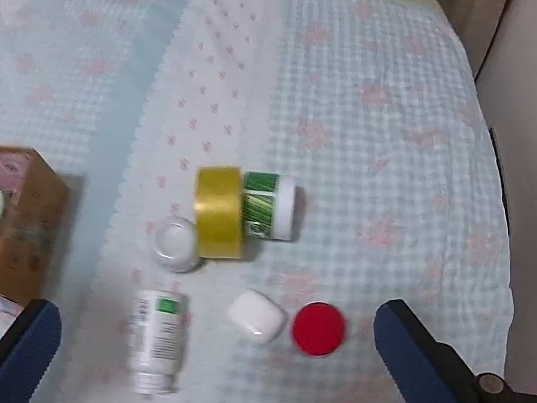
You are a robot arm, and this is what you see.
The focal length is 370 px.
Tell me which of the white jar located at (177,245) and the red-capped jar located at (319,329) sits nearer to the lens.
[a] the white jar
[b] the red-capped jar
[b]
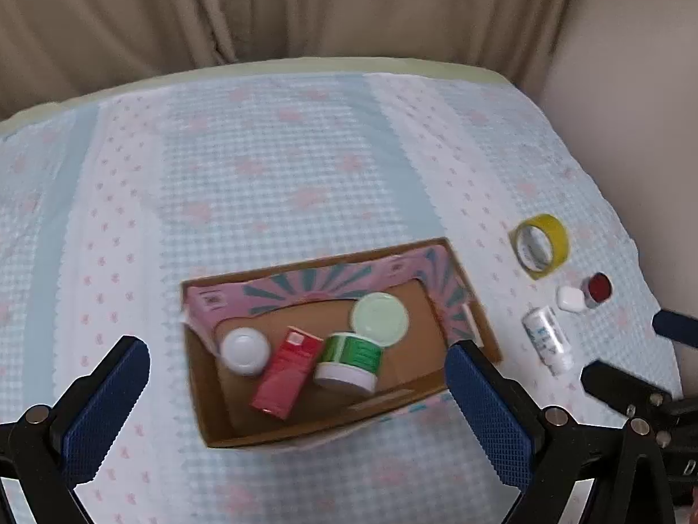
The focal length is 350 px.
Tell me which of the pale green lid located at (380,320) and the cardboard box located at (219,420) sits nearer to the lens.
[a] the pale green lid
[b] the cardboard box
[b]
